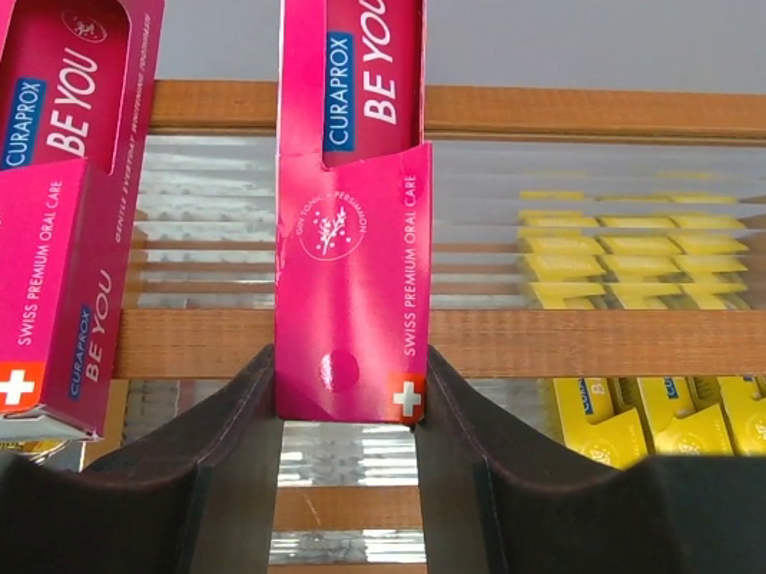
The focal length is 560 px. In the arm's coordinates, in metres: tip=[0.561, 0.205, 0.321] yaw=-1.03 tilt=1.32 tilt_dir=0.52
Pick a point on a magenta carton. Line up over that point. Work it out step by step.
Magenta carton: pixel (13, 295)
Going straight down, the gripper lands at: (350, 356)
Error right in the picture: about -0.073 m
Error up in the picture: about 0.002 m
Picture right, in the arm's axes = (cos(yaw), sin(yaw)) = (cos(-1.03), sin(-1.03)) = (0.515, -0.857)
Picture up, in the arm's axes = (-sin(yaw), cos(yaw)) = (0.857, 0.515)
Move = error right * picture right + error up * picture up = -0.073 * (0.515, -0.857) + 0.002 * (0.857, 0.515) = (-0.036, 0.064) m
New position = tip + move = (0.561, 0.205) + (-0.036, 0.064) = (0.525, 0.269) m
Distance to move = sqrt((-0.036)^2 + 0.064^2) = 0.073 m
Lined up before the move (within 0.02 m)? 0.073 >= 0.02, so no
